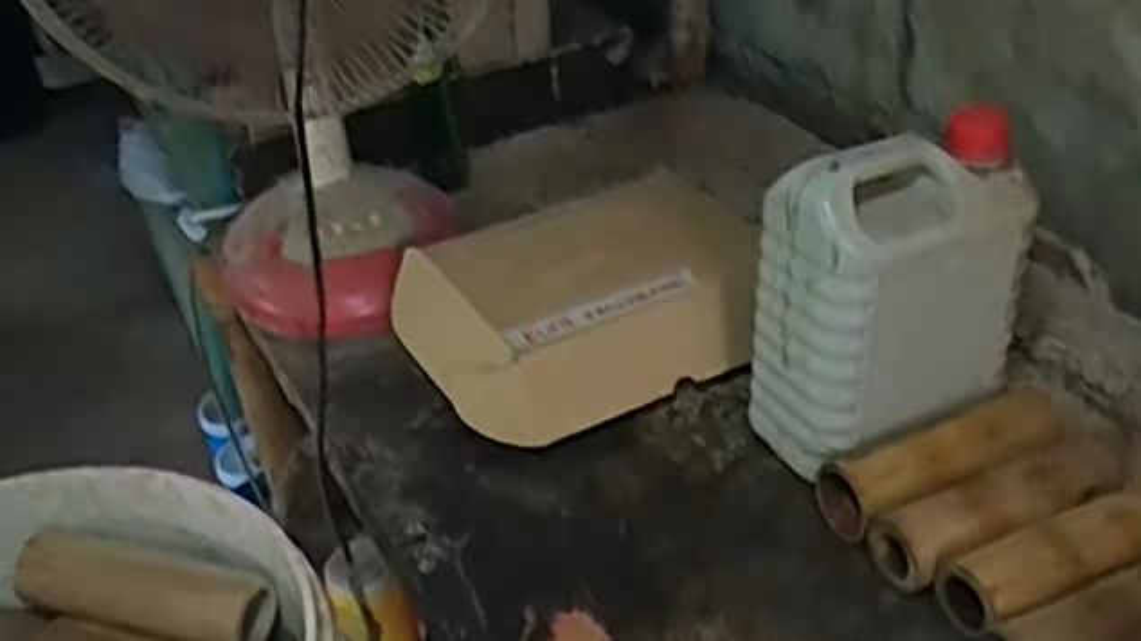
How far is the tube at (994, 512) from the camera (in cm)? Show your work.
Edges: (877, 564), (1121, 442)
True size ≈ 18.1 cm
Apparent size = √((1121 - 877)² + (564 - 442)²) = 273 px
Focal length ≈ 1150 px
Depth = focal length · true size / apparent size = 1150 · 18.1 / 273 = 76.2 cm
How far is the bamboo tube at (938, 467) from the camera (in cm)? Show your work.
Edges: (822, 516), (1049, 397)
True size ≈ 17.9 cm
Apparent size = √((1049 - 822)² + (516 - 397)²) = 256 px
Depth = focal length · true size / apparent size = 1150 · 17.9 / 256 = 80.4 cm
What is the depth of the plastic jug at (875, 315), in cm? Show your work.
Edges: (815, 157), (812, 480)
True size ≈ 22.7 cm
Apparent size = √((815 - 812)² + (480 - 157)²) = 323 px
Depth = focal length · true size / apparent size = 1150 · 22.7 / 323 = 80.8 cm
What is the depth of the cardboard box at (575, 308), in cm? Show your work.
Edges: (401, 343), (758, 229)
True size ≈ 30.9 cm
Apparent size = √((758 - 401)² + (343 - 229)²) = 375 px
Depth = focal length · true size / apparent size = 1150 · 30.9 / 375 = 94.8 cm
